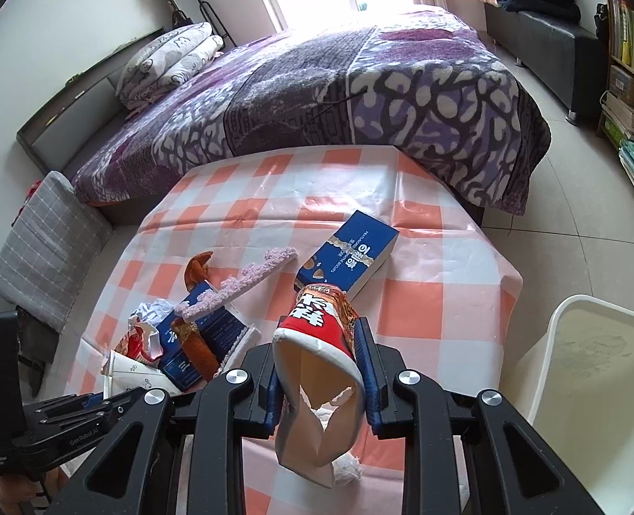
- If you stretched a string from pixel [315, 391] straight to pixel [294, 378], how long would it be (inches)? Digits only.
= 0.5
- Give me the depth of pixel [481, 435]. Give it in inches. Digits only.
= 2.0
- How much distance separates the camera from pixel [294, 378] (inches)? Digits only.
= 3.1
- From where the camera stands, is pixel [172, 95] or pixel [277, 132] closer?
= pixel [277, 132]
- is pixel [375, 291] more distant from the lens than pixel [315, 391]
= Yes
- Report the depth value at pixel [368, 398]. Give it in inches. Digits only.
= 2.9
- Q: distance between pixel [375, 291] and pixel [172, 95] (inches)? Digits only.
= 58.4
